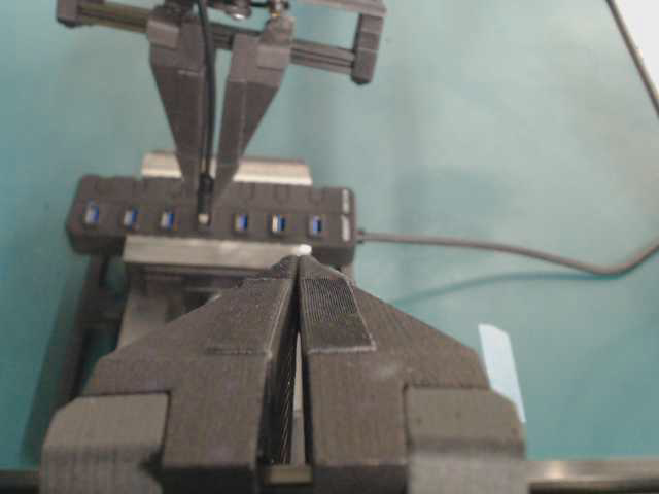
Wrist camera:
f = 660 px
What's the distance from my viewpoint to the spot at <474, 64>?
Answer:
approximately 53.4 centimetres
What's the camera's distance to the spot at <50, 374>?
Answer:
approximately 34.1 centimetres
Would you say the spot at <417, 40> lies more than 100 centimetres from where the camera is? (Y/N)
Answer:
N
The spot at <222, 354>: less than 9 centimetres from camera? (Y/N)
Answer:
Y
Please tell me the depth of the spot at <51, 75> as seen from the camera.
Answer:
approximately 48.2 centimetres
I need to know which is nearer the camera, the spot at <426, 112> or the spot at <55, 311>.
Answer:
the spot at <55, 311>
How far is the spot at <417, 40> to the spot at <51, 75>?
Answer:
approximately 29.1 centimetres
